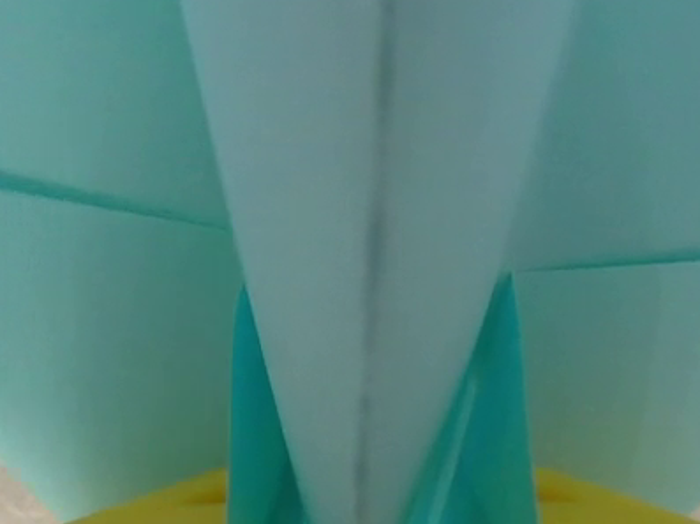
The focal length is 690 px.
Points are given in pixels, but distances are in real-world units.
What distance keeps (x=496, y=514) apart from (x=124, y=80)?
0.059 m

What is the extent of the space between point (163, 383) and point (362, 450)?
28mm

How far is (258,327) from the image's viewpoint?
0.075 meters

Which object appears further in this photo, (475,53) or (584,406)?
(584,406)

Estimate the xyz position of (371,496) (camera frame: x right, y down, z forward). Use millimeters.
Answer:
(2, 24, 73)

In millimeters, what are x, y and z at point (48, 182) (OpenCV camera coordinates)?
(-33, -9, 75)

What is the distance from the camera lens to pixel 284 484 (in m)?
0.074

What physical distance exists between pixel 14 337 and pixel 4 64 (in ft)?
0.105

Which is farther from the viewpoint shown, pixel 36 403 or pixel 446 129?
pixel 36 403

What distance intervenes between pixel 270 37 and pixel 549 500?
5.7 centimetres

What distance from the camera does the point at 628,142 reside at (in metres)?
0.072

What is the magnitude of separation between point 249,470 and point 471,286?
30 millimetres

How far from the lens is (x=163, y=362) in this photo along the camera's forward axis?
84 mm

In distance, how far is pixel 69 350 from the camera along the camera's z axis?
0.273ft

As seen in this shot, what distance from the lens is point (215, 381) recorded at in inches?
3.34

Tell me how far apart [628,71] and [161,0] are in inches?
1.84

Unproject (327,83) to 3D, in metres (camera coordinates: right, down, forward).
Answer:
(-0.002, -0.016, 0.062)

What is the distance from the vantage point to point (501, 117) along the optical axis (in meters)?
0.068

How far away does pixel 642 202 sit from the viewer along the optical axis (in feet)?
0.244

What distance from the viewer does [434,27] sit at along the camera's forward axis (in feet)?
0.198
